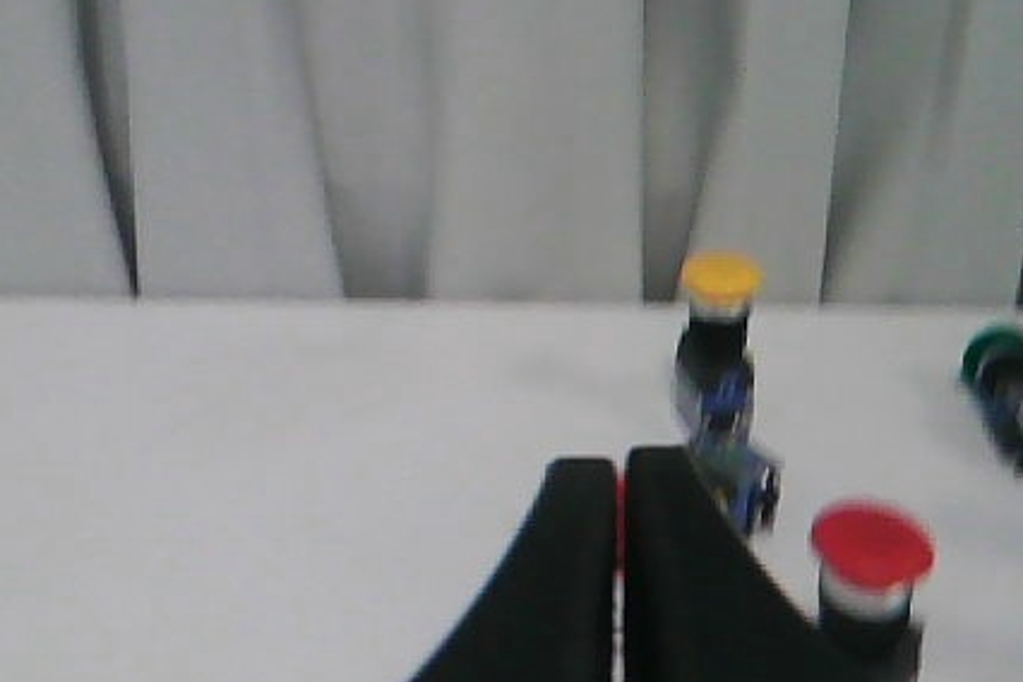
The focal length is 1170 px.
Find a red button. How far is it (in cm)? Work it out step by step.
Pixel: (868, 541)
Endpoints: (812, 546), (932, 546)
Span in the image = 932 - 812 = 120 px
True span ~ 3.6 cm
Depth = focal length * true span / span in the image = 1170 * 3.6 / 120 = 35.1 cm
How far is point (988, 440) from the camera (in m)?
0.565
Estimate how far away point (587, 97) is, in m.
0.626
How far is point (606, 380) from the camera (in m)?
0.600
